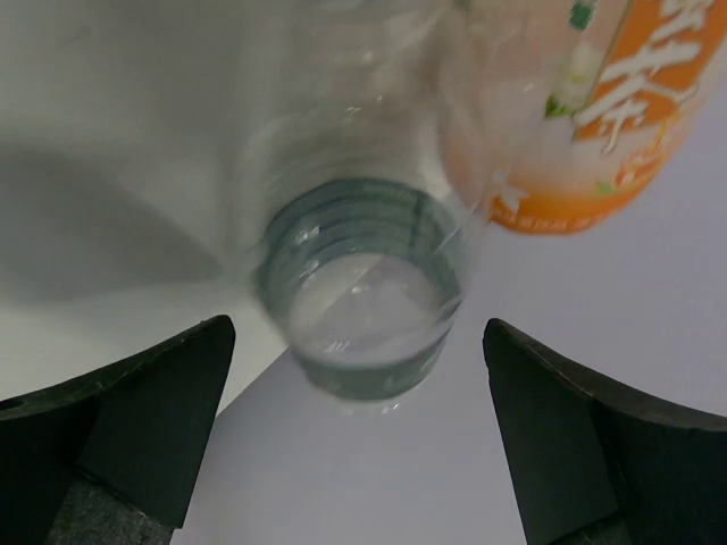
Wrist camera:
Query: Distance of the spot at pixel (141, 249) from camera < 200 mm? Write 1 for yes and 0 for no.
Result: 1
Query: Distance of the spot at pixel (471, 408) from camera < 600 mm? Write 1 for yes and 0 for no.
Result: 1
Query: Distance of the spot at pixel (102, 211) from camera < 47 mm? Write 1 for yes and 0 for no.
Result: 0
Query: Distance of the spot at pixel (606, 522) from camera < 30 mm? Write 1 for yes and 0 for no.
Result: 0
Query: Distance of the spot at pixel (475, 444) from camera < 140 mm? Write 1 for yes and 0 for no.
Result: 0
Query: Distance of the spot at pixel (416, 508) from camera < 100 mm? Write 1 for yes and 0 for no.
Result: 0
